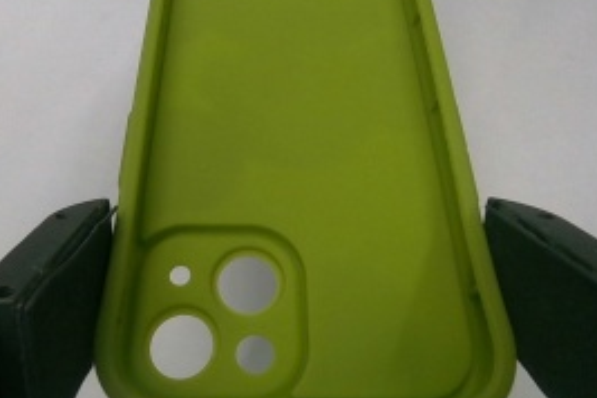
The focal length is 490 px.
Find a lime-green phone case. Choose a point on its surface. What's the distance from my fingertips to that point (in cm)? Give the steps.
Where the fingertips would meet: pixel (285, 230), depth ≈ 11.4 cm
Lime-green phone case: pixel (298, 168), depth ≈ 10.0 cm
Ahead = object depth − fingertip depth = 10.0 − 11.4 = -1.4 cm
Right of the fingertips ≈ 0.2 cm
Down from the fingertips ≈ -1.4 cm
Straight-line distance = √(ahead² + right² + down²) = √((-1.4)² + 0.2² + (-1.4)²) = 2.0 cm
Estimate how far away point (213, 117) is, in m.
0.107
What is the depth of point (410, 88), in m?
0.111
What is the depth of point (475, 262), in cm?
8.6
